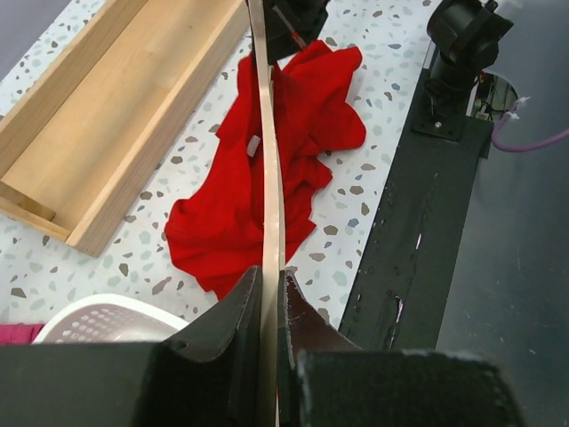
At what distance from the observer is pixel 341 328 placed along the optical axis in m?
0.419

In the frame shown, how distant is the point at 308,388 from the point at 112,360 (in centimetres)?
1.8

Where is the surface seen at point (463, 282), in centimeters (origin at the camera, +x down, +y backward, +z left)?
(8.2, -42.7, -21.5)

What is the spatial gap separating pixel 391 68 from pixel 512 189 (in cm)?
27.0

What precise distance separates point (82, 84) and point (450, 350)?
2.294 ft

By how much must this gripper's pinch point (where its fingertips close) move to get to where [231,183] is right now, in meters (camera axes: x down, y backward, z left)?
(-0.063, -0.262, 0.061)

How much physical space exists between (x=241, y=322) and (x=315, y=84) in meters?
0.470

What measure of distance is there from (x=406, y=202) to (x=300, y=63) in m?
0.273

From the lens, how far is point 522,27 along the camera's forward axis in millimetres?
577

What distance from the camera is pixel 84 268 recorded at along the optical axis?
0.474 meters

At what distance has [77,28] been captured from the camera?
66.3 centimetres

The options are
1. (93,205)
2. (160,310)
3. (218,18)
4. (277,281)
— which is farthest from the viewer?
(218,18)

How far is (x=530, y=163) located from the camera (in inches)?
18.92

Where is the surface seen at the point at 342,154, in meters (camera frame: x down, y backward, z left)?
(-0.092, -0.514, -0.078)

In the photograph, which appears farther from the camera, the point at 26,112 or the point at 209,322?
the point at 26,112

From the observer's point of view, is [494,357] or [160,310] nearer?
[160,310]

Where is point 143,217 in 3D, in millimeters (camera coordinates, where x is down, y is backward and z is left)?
(2, -497, 211)

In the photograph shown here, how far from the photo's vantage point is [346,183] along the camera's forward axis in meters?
0.495

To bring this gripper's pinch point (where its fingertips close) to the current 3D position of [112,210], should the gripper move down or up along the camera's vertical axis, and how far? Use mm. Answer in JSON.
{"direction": "up", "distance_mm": 33}

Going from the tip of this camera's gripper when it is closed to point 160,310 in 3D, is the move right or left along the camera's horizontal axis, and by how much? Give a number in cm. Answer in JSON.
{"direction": "left", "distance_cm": 12.6}

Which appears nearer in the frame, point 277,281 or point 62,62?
point 277,281

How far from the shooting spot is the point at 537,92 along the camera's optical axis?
0.523m

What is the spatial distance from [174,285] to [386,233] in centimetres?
28.8

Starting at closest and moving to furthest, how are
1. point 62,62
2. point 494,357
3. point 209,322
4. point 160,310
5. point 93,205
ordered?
point 209,322, point 160,310, point 494,357, point 93,205, point 62,62

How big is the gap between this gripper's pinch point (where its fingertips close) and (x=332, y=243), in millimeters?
321

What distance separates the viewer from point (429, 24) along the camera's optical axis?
0.447 metres

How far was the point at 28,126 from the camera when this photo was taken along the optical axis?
0.545 metres
